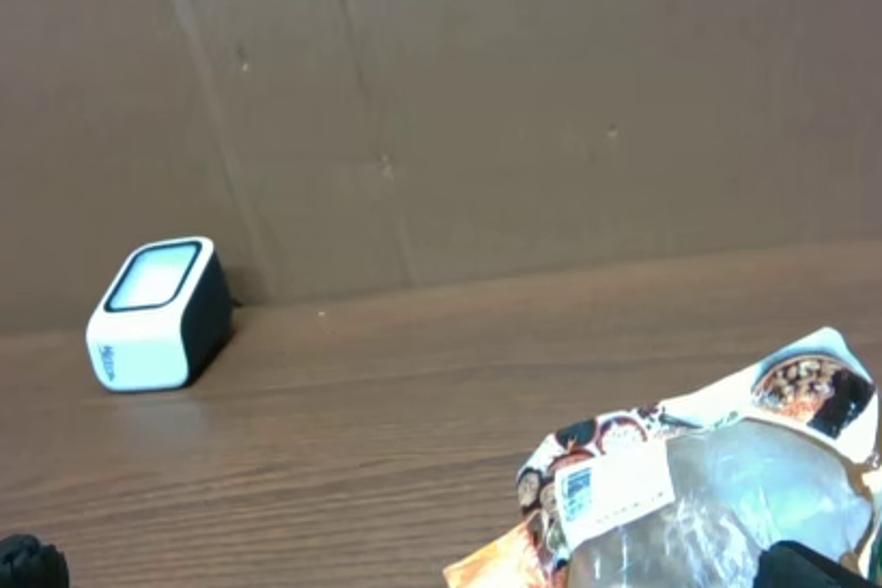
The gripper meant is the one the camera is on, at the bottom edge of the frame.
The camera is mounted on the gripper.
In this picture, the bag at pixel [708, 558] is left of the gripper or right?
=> right
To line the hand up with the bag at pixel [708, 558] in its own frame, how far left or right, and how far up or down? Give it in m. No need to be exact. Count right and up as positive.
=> 0.09, -0.09
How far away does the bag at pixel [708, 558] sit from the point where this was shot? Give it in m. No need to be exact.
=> 0.23
